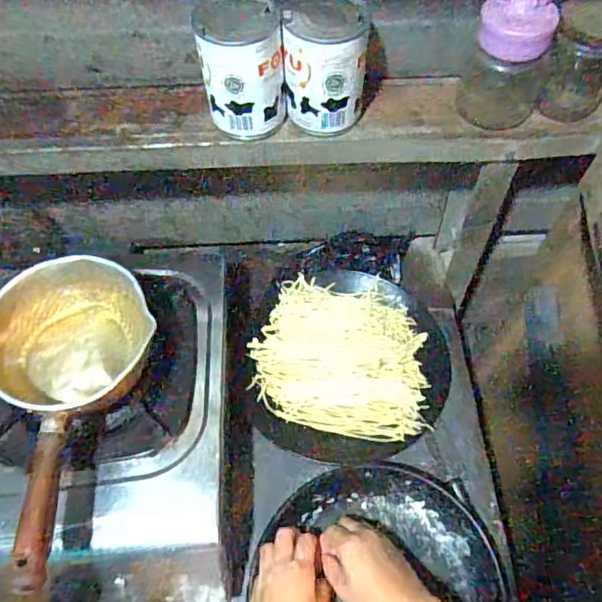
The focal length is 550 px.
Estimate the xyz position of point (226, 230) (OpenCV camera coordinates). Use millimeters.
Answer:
(-100, -95, 752)

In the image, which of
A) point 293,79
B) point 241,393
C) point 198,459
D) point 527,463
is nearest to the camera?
point 293,79

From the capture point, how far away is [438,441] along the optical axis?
0.665 m

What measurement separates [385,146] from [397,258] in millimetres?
202

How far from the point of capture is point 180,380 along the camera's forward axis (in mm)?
593

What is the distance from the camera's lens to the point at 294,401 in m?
0.682

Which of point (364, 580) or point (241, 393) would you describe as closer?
point (364, 580)

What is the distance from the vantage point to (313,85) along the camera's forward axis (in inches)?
19.26

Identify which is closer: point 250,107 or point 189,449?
point 250,107

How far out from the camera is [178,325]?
624 mm

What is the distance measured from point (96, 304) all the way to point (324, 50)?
1.157ft

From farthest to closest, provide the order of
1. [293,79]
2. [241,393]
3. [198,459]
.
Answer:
[241,393]
[198,459]
[293,79]

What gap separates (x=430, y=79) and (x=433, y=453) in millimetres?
421

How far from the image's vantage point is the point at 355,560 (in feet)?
1.717

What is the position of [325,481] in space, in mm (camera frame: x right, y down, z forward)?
(28, 205, 625)

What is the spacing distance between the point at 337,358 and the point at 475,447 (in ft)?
0.656

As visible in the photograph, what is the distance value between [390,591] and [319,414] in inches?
8.77

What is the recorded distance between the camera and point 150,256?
0.762 m

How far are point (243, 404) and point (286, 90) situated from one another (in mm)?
369

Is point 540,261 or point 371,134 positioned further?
point 540,261

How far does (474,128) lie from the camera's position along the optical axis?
56.8 centimetres

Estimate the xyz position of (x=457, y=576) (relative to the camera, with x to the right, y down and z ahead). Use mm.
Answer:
(166, 290, 574)

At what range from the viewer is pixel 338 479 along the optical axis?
62.7 cm
